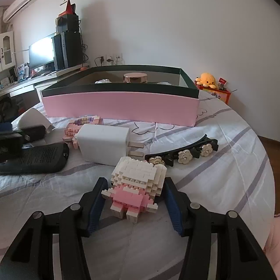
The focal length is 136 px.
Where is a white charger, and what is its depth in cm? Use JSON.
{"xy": [104, 141], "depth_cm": 11.7}
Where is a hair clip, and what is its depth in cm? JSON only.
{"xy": [183, 155], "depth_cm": 12.8}
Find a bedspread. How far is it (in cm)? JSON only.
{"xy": [213, 172], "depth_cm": 11.9}
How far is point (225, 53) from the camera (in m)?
0.83
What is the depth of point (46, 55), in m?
1.01
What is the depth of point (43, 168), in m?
0.12
